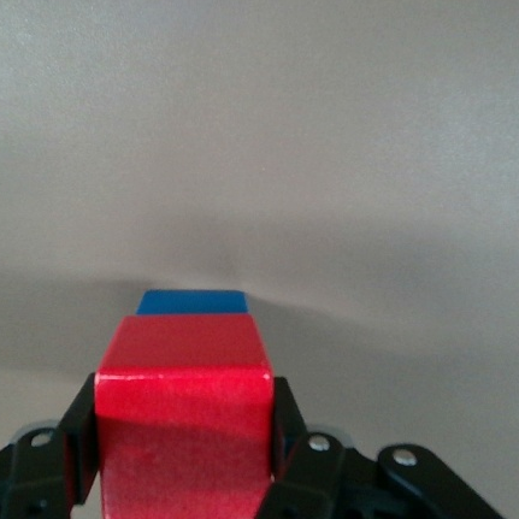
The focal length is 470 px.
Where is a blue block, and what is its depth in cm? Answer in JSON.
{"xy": [192, 301], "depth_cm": 21.4}
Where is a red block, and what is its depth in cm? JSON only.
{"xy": [184, 405], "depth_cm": 13.2}
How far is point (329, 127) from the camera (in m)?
0.215
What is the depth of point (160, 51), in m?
0.206
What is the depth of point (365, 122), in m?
0.215
